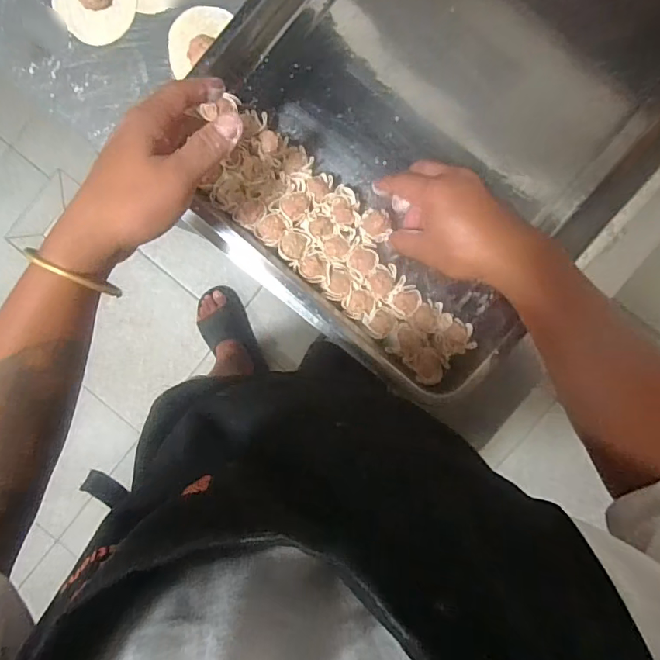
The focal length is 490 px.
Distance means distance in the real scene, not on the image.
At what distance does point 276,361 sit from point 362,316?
2.887ft

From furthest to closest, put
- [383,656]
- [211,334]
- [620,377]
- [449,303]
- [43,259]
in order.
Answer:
1. [211,334]
2. [449,303]
3. [620,377]
4. [43,259]
5. [383,656]

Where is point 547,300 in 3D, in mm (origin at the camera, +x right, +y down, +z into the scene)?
(164, -25, 398)

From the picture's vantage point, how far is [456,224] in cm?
40.4

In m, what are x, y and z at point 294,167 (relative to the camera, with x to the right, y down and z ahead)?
(-0.037, -0.158, 0.458)

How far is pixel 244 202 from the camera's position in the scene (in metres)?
0.452

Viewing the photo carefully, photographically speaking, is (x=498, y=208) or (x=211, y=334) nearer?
(x=498, y=208)

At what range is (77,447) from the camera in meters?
1.295

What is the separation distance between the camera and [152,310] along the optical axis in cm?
131.6

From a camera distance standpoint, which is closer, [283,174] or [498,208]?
[498,208]

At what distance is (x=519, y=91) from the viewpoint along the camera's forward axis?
857 mm

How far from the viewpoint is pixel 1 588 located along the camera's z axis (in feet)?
0.753

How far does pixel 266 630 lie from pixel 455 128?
955mm

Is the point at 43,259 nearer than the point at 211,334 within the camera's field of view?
Yes

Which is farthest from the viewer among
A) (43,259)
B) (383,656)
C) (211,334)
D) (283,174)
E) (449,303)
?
(211,334)

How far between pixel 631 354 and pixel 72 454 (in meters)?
1.340

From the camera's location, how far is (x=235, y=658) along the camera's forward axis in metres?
0.182

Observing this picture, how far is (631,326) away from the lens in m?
0.378

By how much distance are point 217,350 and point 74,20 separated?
88.3 cm

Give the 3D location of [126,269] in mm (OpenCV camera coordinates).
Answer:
(-574, -172, 1282)

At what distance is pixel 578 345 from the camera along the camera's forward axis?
15.51 inches

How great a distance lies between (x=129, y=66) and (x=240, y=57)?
0.407ft

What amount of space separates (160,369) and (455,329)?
3.330 ft
